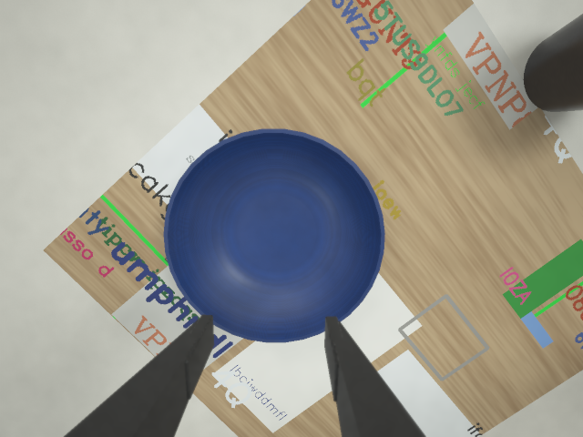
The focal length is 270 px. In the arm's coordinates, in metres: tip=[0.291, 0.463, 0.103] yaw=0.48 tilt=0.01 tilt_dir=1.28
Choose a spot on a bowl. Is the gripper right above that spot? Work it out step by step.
Bowl: pixel (274, 235)
Where the gripper would land: (279, 251)
Gap right in the image: about -0.005 m
Gap up in the image: about 0.015 m
Image right, in the arm's axes = (cos(yaw), sin(yaw)) = (cos(0.48), sin(0.48)) = (0.887, 0.462)
Image up, in the arm's axes = (-sin(yaw), cos(yaw)) = (-0.462, 0.887)
Move = gap right * image right + gap up * image up = -0.005 * (0.887, 0.462) + 0.015 * (-0.462, 0.887) = (-0.011, 0.011) m
Target = tip + move = (0.291, 0.463) + (-0.011, 0.011) = (0.280, 0.474) m
Length of the move = sqrt((-0.011)^2 + 0.011^2) = 0.016 m
Lined up (within 0.02 m)? 0.016 < 0.02, so yes
